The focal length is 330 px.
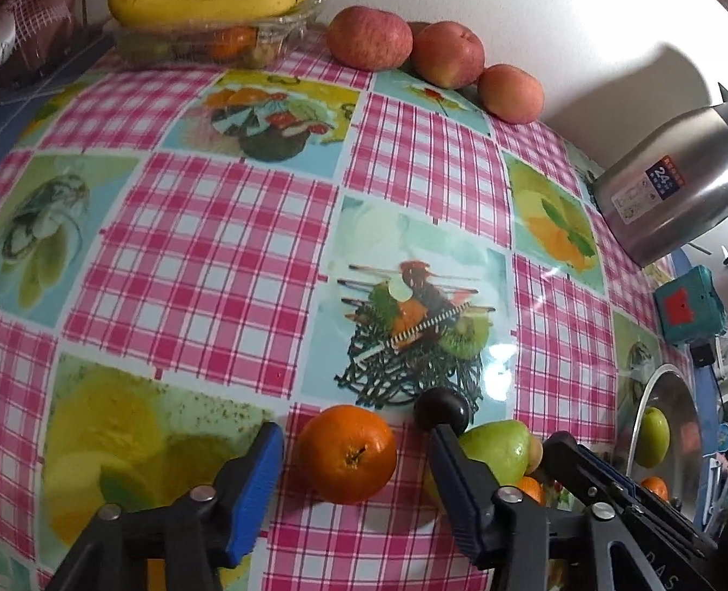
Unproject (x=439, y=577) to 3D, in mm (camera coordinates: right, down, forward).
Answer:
(41, 142, 121)

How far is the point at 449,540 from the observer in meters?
0.132

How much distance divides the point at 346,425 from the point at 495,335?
0.375 feet

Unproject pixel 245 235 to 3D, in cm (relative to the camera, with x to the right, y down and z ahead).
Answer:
(-6.1, -3.2, 16.4)

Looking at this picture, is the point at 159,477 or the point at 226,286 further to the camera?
the point at 226,286

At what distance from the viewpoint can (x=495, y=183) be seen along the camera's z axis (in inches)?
9.50

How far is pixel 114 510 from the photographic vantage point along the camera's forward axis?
48mm

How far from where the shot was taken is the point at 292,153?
0.635ft

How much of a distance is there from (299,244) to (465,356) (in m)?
0.108

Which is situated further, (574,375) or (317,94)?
(317,94)

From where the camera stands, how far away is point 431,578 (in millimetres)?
120

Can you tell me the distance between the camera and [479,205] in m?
0.224

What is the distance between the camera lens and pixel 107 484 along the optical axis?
97 millimetres

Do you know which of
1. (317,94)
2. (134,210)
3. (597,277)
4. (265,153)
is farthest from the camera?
(597,277)

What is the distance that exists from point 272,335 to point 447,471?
99 millimetres

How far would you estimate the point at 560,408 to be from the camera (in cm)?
18.3

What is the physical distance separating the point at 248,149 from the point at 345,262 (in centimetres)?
9.8

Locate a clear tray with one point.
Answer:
(218, 48)
